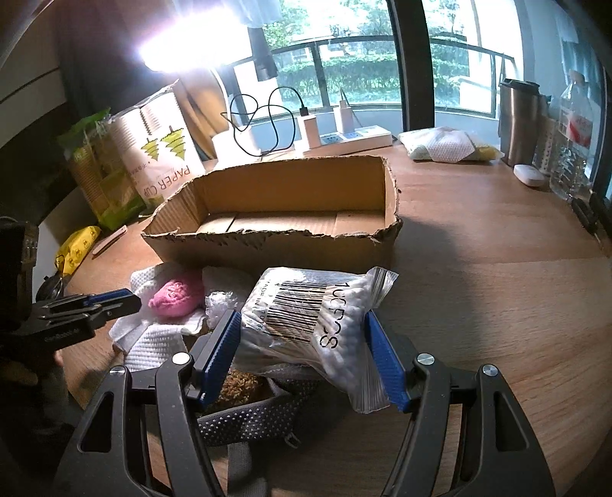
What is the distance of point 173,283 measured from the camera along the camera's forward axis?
7.45 inches

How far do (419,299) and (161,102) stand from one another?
1.609 ft

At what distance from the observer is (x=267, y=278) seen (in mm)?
137

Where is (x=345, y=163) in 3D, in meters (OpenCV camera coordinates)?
(0.047, -0.096, 0.243)

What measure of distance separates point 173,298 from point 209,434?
0.382 feet

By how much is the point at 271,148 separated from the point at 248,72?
156.1 centimetres

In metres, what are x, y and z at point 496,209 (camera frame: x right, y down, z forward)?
(0.252, -0.053, 0.226)

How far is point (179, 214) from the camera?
283mm

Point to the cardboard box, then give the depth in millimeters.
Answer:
[275, 202], 299 millimeters

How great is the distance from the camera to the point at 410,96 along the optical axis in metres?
0.413

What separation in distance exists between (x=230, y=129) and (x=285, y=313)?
47.4 centimetres

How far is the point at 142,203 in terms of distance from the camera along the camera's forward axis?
0.423 m

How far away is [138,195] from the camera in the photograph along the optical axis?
40.8 cm

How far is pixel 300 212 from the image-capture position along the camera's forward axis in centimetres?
29.3

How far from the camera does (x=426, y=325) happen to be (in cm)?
15.9

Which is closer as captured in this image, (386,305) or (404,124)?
(386,305)

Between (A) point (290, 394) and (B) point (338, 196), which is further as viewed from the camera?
(B) point (338, 196)

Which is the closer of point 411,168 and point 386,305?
point 386,305
